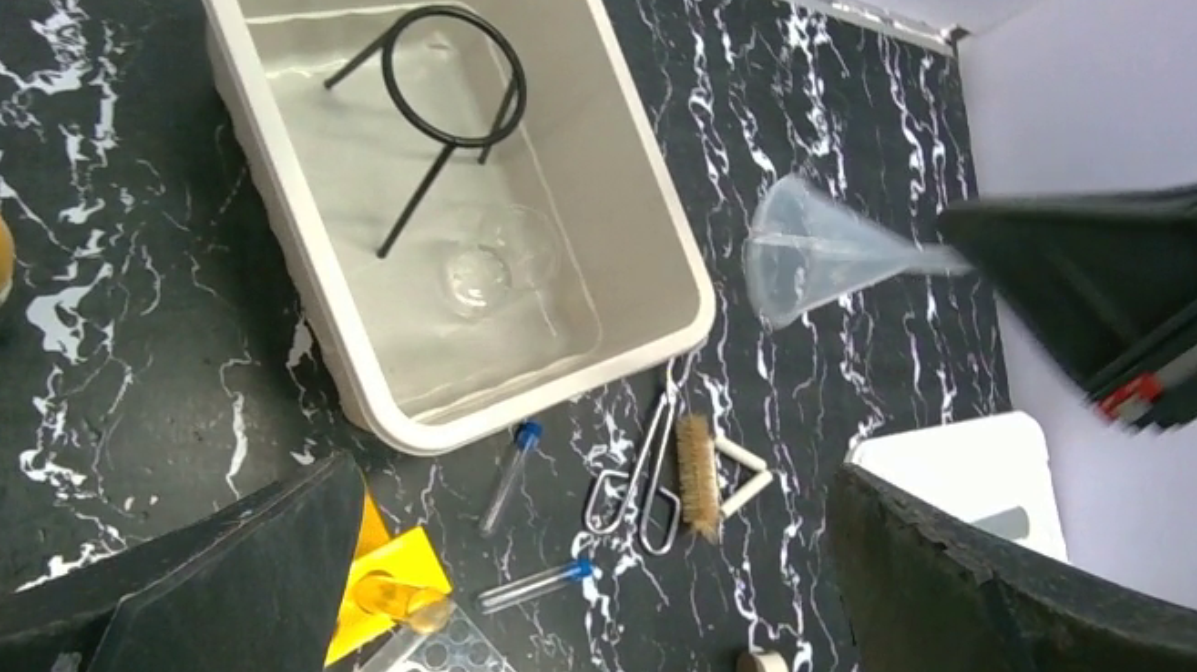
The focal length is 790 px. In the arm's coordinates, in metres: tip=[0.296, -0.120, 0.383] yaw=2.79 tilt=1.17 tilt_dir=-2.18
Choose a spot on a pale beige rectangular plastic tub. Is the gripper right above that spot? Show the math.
Pale beige rectangular plastic tub: at (445, 379)
Spot straight below the gripper: (270, 523)
Offset right in the image ≈ 0.099 m
Offset up in the image ≈ 0.096 m
Image right, in the arm's axes = (cos(yaw), sin(yaw)) = (cos(2.79), sin(2.79)) = (-0.939, 0.344)
Image up, in the arm's axes = (-sin(yaw), cos(yaw)) = (-0.344, -0.939)
Move = offset right × image right + offset up × image up = 0.099 × (-0.939, 0.344) + 0.096 × (-0.344, -0.939) = (-0.126, -0.056) m
Target = tip + move = (0.296, -0.120) + (-0.126, -0.056) = (0.170, -0.176) m
Distance to move = √((-0.126)² + (-0.056)²) = 0.138 m
Lined up (within 0.02 m)? 0.138 ≥ 0.02, so no
